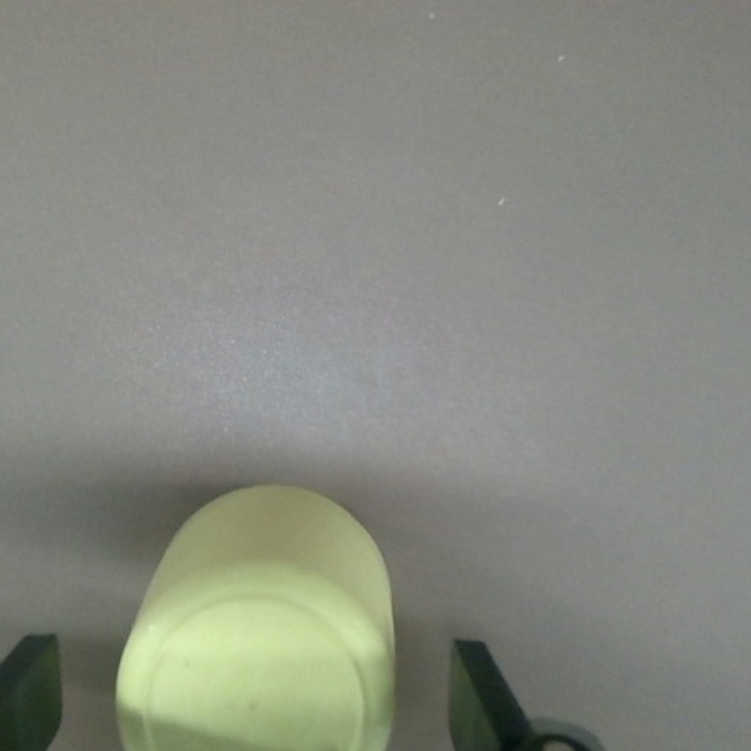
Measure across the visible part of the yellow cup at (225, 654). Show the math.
True span ≈ 5.4 cm
Endpoints: (122, 654), (394, 654)
Span in pixels = 394 - 122 = 272 px
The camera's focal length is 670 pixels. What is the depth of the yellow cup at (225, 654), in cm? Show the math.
Depth = focal length · true span / span in pixels = 670 · 5.4 / 272 = 13.3 cm
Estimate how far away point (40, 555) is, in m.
0.210
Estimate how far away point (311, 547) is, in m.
0.148
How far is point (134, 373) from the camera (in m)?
0.213
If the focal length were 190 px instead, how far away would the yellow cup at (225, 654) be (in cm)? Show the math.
Depth = focal length · true span / span in pixels = 190 · 5.4 / 272 = 3.8 cm
